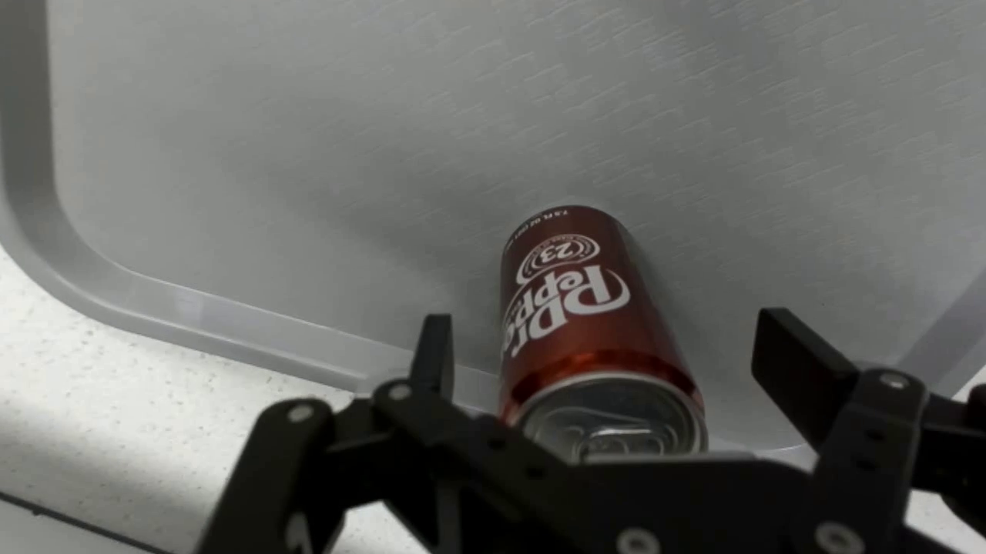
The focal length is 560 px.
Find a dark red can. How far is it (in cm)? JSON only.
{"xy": [570, 315], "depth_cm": 15.8}
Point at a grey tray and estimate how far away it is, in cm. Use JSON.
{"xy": [307, 154], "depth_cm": 21.9}
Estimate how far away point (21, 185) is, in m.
0.219
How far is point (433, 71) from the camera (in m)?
0.203
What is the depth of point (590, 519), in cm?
7.2
